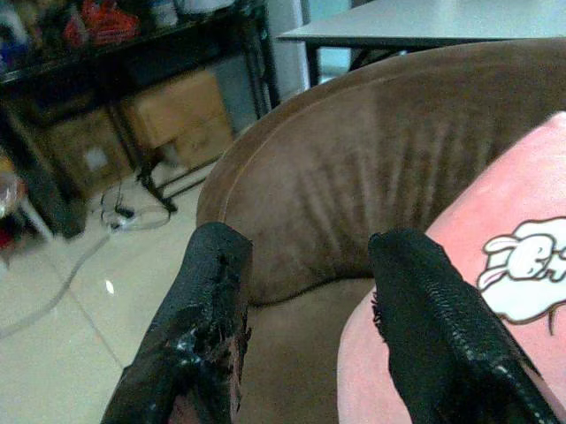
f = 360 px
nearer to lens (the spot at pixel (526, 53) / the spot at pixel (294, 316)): The spot at pixel (526, 53).
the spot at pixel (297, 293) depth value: 62.4cm.
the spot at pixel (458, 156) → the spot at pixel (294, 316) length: 35.1cm.
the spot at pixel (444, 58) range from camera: 54.1cm.
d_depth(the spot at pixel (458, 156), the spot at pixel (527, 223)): 23.4cm.
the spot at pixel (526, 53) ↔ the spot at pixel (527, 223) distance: 33.9cm.
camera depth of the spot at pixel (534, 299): 23.3cm.
